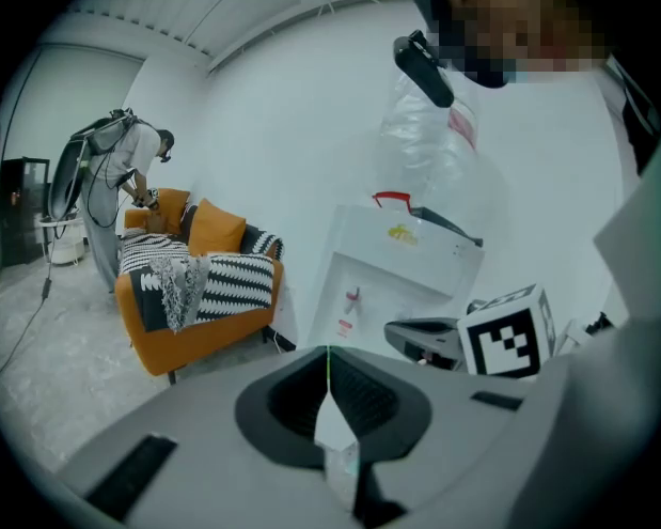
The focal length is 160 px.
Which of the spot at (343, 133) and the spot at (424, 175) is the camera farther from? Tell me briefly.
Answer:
The spot at (343, 133), I'd say.
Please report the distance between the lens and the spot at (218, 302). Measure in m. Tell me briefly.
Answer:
Its depth is about 0.472 m.
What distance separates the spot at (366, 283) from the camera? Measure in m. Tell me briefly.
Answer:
Around 0.331 m.
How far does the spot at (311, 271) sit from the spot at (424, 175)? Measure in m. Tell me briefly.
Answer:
roughly 0.586 m
